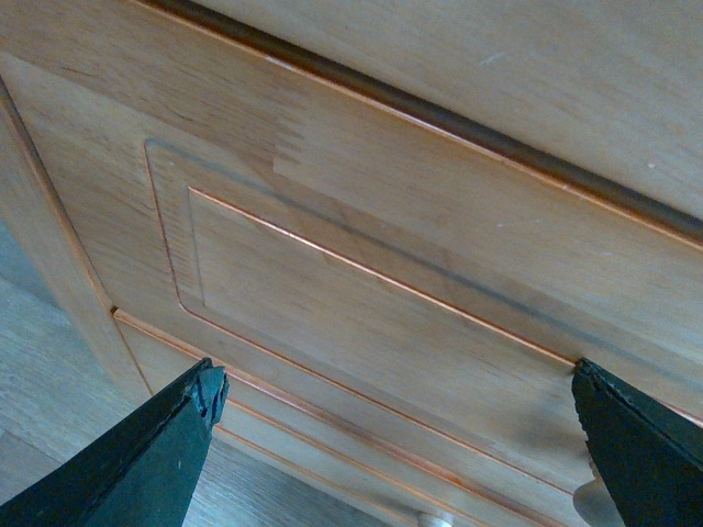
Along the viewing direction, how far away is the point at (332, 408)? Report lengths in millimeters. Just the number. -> 173
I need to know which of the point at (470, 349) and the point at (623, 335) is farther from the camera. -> point at (470, 349)
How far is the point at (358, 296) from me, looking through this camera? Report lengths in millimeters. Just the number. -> 107
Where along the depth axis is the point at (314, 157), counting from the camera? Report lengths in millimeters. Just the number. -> 80
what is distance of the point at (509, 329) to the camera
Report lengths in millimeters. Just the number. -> 96
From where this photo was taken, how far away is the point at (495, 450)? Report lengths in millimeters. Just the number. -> 142
